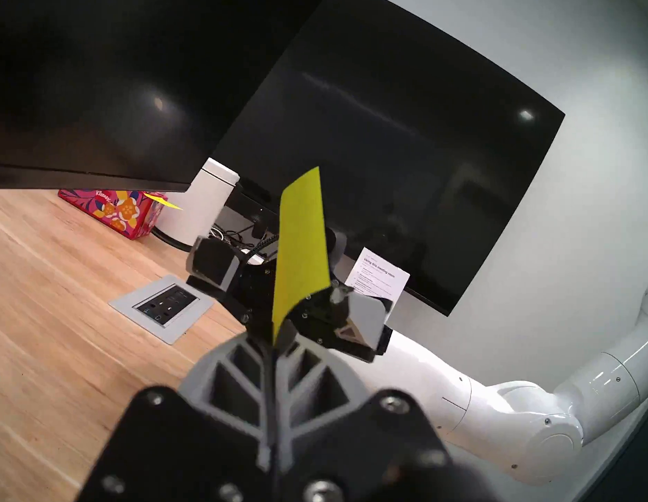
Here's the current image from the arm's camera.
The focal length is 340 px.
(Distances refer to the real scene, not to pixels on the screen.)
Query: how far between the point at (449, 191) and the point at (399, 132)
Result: 0.30 metres
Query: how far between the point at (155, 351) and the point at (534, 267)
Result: 1.55 metres
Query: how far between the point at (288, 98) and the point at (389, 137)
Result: 0.42 metres
